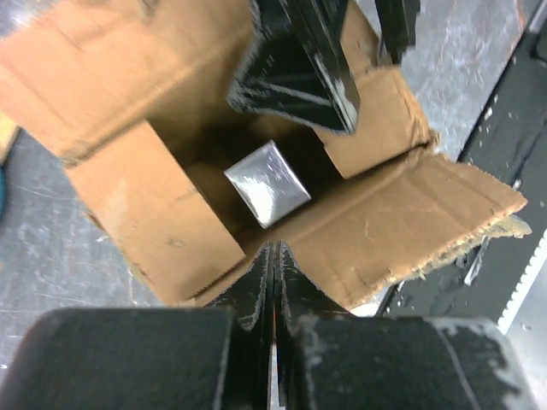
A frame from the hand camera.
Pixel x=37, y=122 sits 156 mm from the camera.
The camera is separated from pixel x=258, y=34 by 123 mm.
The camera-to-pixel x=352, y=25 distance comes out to 159 mm.
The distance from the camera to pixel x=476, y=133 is 368 mm.
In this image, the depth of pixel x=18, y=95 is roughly 151 mm.
